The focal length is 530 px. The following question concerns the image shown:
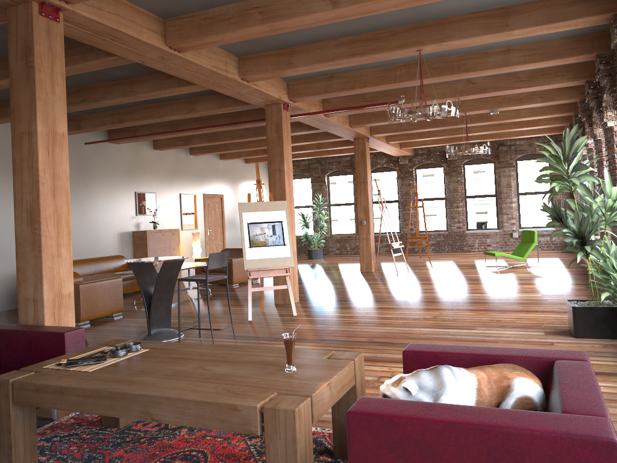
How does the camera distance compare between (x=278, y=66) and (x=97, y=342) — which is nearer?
(x=97, y=342)

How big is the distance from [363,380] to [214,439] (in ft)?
3.25

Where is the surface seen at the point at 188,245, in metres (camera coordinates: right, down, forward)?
(-3.10, 0.99, 13.86)

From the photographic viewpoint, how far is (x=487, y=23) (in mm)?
5607

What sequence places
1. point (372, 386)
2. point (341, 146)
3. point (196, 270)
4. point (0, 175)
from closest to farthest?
point (372, 386) < point (0, 175) < point (196, 270) < point (341, 146)

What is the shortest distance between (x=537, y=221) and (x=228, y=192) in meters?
9.02

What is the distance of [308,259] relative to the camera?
1695 cm

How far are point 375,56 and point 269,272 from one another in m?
3.12

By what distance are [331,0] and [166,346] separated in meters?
3.23

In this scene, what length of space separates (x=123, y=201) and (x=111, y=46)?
7003mm

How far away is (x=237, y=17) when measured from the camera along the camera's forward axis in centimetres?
510

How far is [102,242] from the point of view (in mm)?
11110

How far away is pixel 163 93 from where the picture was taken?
7398 mm

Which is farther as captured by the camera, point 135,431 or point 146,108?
point 146,108

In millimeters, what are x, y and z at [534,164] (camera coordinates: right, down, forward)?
(6536, -1214, 15459)

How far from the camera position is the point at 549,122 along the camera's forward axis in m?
12.1

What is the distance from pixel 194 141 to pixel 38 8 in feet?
26.7

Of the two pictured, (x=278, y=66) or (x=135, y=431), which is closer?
(x=135, y=431)

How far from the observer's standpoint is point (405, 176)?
54.9ft

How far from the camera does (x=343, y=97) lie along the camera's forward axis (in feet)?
30.6

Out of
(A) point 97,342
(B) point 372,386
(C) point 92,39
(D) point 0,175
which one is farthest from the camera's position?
(D) point 0,175

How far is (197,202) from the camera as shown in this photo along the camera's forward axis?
14310 millimetres

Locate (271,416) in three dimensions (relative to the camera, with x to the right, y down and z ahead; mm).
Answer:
(-148, 837, 2134)
